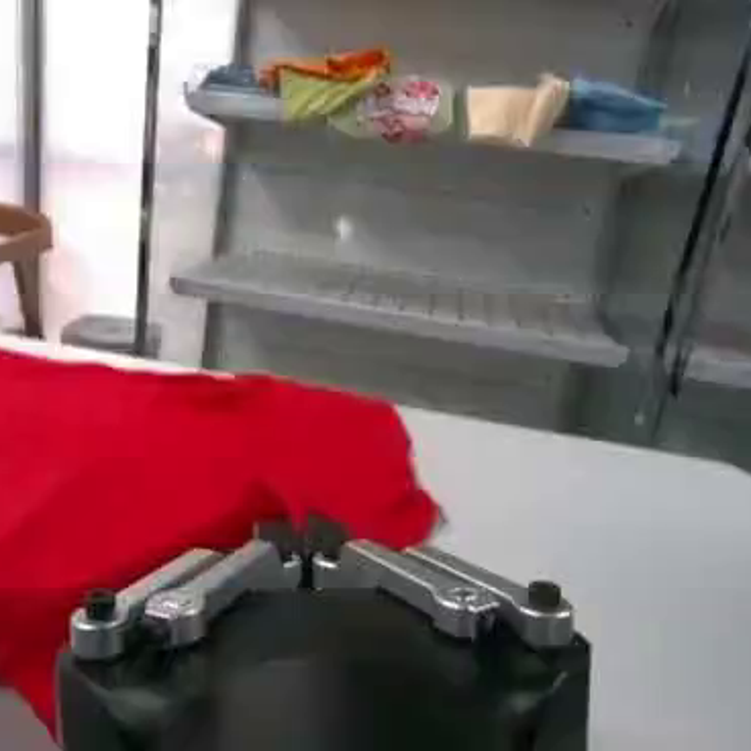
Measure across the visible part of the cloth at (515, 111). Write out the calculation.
Physical span ~ 15.8 cm
Endpoints: (468, 114), (564, 108)
Span in the image = sqrt((564 - 468)**2 + (114 - 108)**2) = 96 px
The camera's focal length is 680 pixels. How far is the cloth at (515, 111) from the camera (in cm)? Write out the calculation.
Depth = focal length * physical span / span in the image = 680 * 15.8 / 96 = 111.9 cm
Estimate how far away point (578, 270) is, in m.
1.55
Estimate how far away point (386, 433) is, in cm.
58.0
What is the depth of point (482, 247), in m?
1.58
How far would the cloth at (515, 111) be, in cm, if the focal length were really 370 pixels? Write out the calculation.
Depth = focal length * physical span / span in the image = 370 * 15.8 / 96 = 60.9 cm
